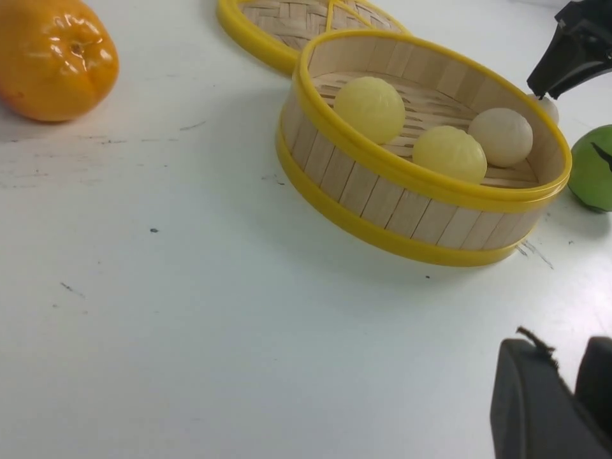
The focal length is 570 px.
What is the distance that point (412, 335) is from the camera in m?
0.335

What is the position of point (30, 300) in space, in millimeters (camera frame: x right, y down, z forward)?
(-130, 34, 281)

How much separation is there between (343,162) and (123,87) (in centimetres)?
18.5

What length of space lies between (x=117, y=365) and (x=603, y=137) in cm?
42.4

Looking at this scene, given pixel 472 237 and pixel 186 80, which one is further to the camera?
pixel 186 80

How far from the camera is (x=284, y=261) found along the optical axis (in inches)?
13.80

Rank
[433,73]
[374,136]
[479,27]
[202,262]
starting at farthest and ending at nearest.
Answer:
[479,27] → [433,73] → [374,136] → [202,262]

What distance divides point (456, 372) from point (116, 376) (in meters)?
0.181

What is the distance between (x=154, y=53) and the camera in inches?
19.29

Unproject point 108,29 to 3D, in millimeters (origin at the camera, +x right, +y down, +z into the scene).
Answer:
(-166, -169, 499)

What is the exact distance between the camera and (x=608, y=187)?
473 mm

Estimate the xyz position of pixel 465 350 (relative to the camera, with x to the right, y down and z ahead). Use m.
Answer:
(0.095, 0.072, 0.339)

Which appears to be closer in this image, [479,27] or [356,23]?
[356,23]

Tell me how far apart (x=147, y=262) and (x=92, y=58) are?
137mm

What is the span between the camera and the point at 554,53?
0.508 metres

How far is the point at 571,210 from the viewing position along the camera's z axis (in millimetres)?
509

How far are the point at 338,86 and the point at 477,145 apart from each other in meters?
0.128

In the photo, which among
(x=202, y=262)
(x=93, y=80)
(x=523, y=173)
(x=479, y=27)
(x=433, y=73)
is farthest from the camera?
(x=479, y=27)

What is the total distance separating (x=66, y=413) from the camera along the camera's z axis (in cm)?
24.5

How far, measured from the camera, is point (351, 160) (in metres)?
0.365

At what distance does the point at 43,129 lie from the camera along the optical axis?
377mm

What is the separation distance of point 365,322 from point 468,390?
6.8 centimetres

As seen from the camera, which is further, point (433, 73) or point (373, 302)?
point (433, 73)
